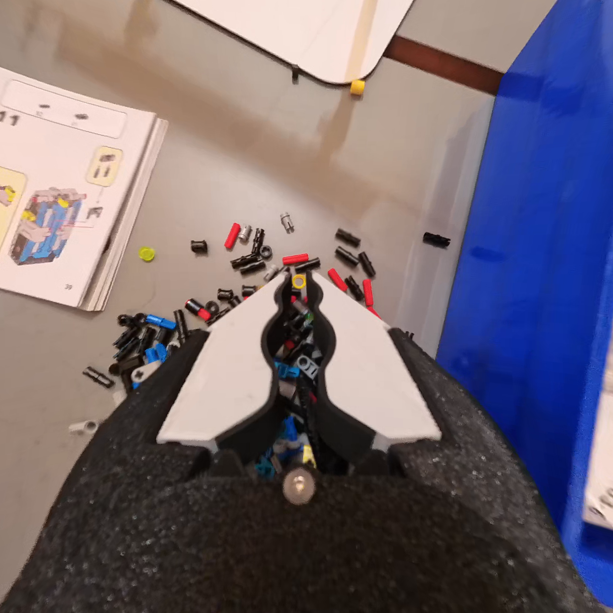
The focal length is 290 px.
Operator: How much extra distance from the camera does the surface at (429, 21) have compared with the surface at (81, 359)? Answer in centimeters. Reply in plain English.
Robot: My estimate is 4.1 centimetres.
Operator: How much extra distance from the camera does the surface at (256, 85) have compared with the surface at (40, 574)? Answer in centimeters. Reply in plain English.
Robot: My estimate is 14.3 centimetres.
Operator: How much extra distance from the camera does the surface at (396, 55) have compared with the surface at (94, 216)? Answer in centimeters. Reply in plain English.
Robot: My estimate is 3.3 centimetres.
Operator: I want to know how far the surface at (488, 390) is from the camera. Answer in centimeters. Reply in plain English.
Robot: Estimated at 11.6 centimetres.
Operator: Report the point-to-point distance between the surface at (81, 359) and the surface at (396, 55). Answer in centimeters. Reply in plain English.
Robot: About 28.2 centimetres.
